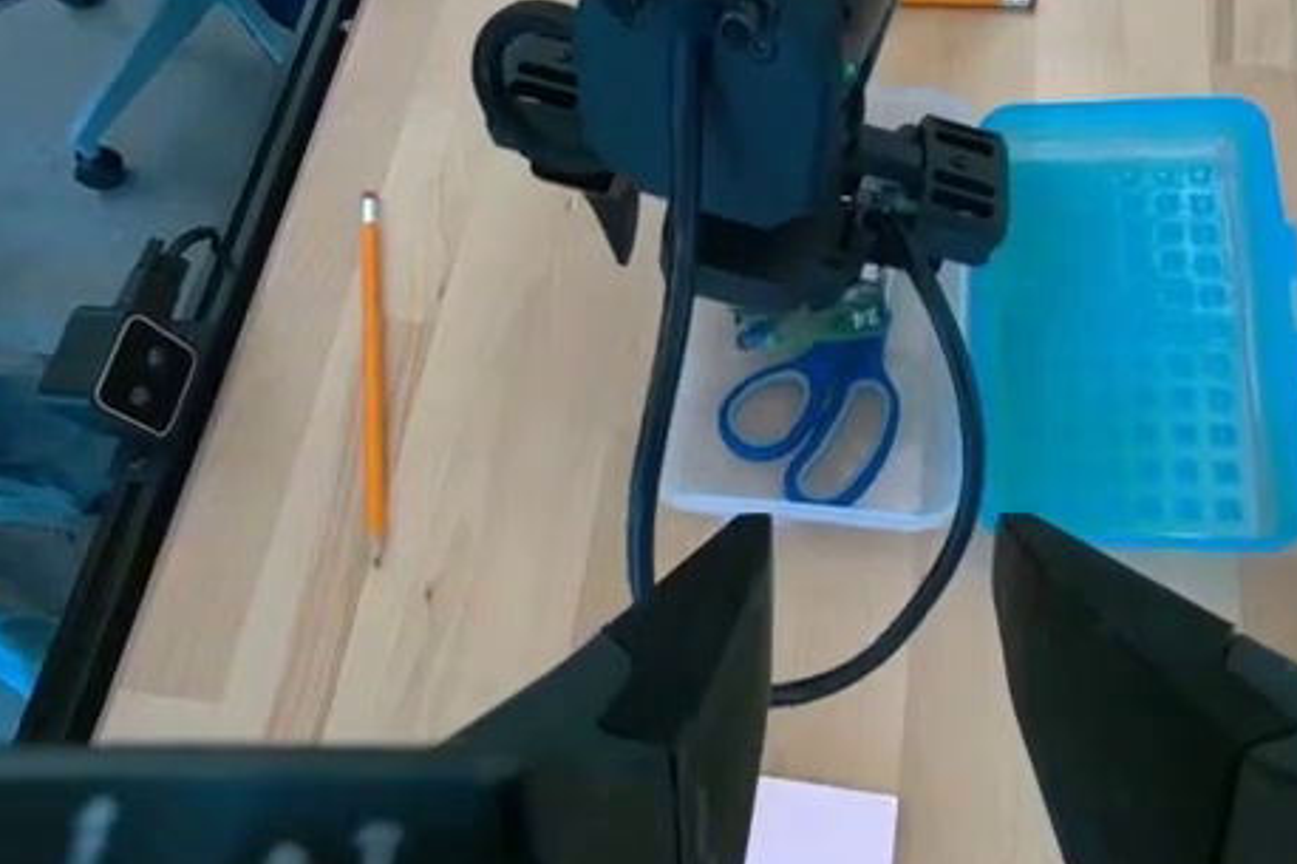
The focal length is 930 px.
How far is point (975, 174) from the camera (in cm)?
32.2
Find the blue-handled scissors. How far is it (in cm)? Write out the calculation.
Location: (836, 369)
Endpoints: (729, 448), (898, 409)
Span in the image = √((898 - 729)² + (448 - 409)²) = 173 px
Actual span ≈ 7.7 cm
Depth = focal length · actual span / span in the image = 930 · 7.7 / 173 = 41.4 cm
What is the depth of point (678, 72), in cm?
19.5
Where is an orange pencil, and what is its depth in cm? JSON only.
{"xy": [372, 202], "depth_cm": 46.7}
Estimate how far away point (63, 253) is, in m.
1.342
